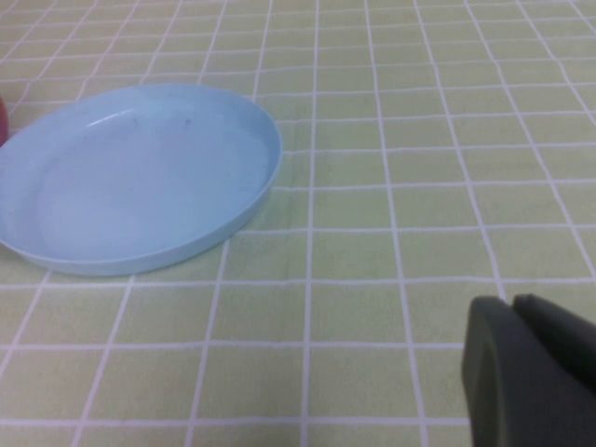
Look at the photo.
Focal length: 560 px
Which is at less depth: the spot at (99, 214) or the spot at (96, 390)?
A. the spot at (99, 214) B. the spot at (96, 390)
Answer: B. the spot at (96, 390)
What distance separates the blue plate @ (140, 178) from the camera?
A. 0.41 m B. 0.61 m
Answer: A. 0.41 m
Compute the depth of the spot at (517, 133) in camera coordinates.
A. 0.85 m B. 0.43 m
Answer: B. 0.43 m
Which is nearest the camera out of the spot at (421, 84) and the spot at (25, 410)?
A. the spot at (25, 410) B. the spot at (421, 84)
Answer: A. the spot at (25, 410)
